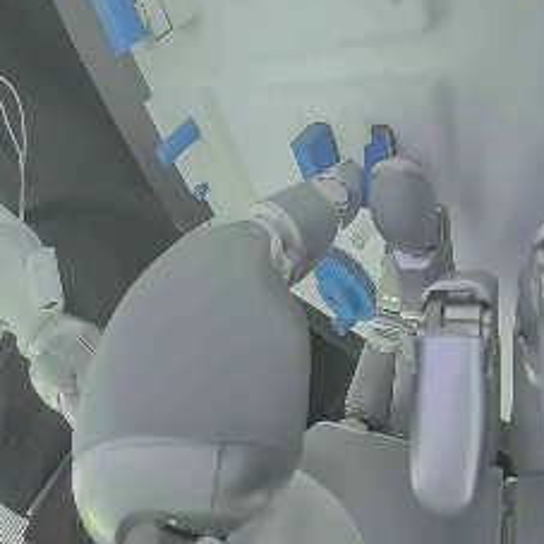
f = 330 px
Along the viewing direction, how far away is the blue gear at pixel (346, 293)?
0.229 m
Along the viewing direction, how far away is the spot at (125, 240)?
1.156 m
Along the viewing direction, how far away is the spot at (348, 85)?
0.122 m
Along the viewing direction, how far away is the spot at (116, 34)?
0.230 m
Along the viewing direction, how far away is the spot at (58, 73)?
0.804 m
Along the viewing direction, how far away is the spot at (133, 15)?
0.228 m
